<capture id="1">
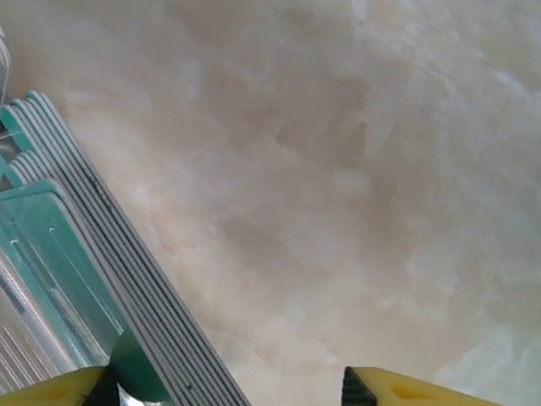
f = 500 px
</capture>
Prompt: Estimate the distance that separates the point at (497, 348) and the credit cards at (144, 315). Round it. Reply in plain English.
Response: Roughly 21 cm.

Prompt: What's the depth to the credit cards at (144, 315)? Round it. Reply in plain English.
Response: Roughly 8 cm from the viewpoint.

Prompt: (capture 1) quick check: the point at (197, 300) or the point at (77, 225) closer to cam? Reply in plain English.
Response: Going with the point at (77, 225).

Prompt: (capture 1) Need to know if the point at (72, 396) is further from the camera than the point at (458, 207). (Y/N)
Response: N.

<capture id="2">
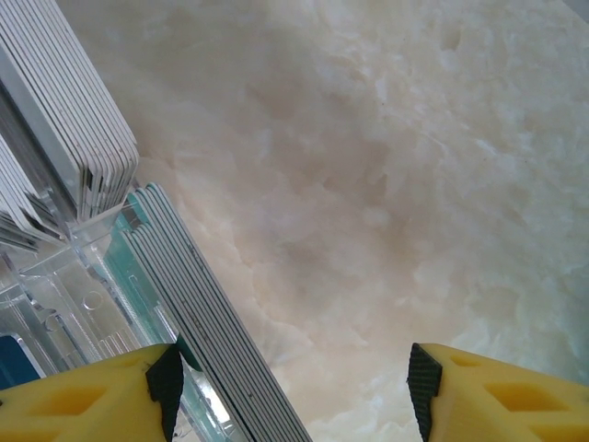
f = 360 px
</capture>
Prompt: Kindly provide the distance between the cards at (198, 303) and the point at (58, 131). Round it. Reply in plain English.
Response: I get 5 cm.

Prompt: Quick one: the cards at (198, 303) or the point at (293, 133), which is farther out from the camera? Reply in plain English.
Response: The point at (293, 133) is more distant.

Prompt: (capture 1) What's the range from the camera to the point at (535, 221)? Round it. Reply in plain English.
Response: The camera is 24 cm from the point at (535, 221).

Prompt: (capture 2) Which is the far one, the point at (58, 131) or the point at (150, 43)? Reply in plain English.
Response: The point at (150, 43).

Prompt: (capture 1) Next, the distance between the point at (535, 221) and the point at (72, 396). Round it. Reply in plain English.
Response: Close to 23 cm.

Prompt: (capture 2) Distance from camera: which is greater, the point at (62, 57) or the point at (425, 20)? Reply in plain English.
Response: My answer is the point at (425, 20).

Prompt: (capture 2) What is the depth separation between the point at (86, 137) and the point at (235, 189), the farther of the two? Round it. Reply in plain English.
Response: The gap is 12 cm.

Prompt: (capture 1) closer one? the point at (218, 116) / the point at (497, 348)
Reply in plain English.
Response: That would be the point at (218, 116).

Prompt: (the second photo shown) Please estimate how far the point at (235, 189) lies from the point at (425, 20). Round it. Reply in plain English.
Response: That's roughly 17 cm.

